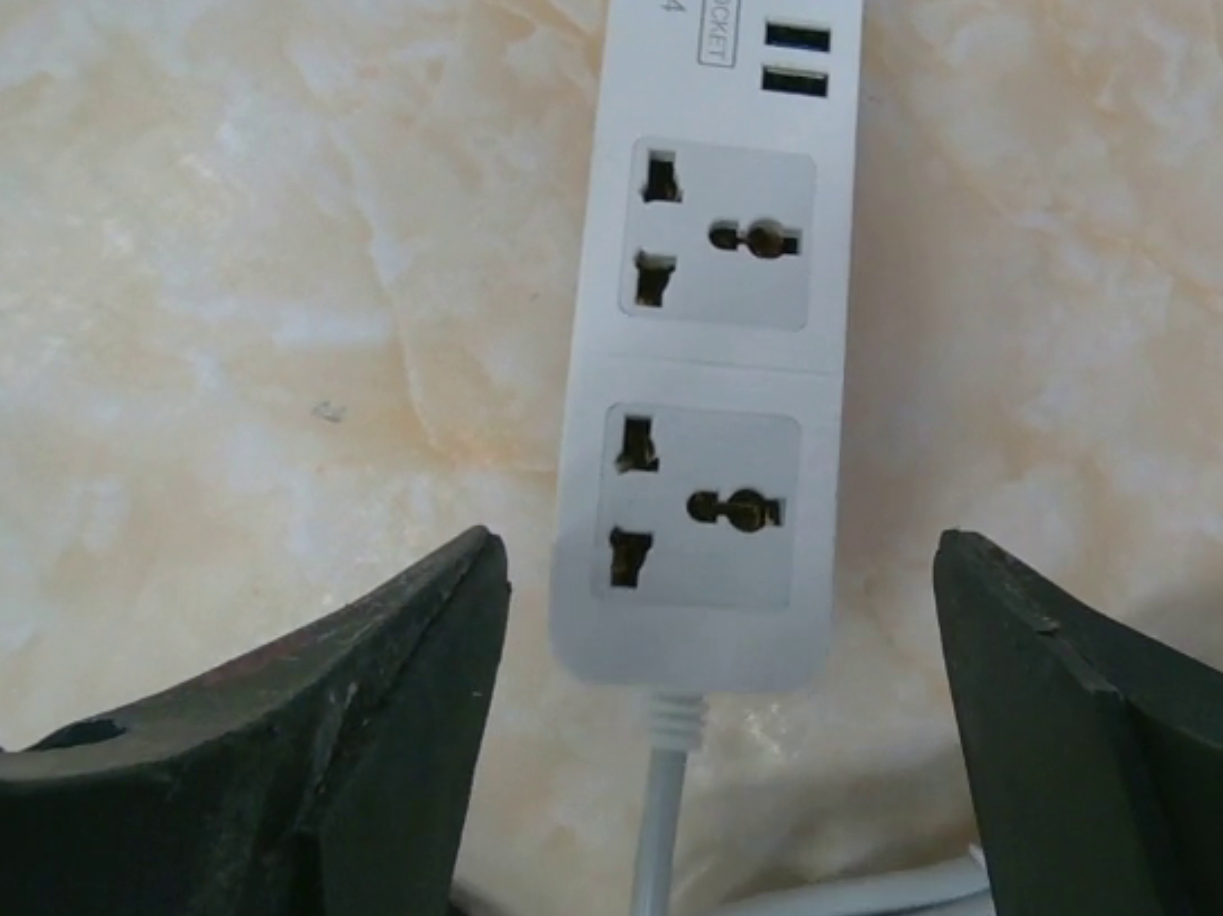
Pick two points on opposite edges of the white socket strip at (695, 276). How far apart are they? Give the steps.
Actual span ≈ 4.7 cm
Endpoints: (581, 270), (846, 285)
Apparent span = √((846 − 581)² + (285 − 270)²) = 265 px
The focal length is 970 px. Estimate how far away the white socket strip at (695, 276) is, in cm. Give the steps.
Distance = focal length × actual span ÷ apparent span = 970 × 4.7 ÷ 265 = 17.2 cm
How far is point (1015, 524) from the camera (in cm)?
22.5
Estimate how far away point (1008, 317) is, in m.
0.225
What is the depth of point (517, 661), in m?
0.213
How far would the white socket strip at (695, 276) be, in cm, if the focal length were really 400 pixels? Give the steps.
Distance = focal length × actual span ÷ apparent span = 400 × 4.7 ÷ 265 = 7.1 cm
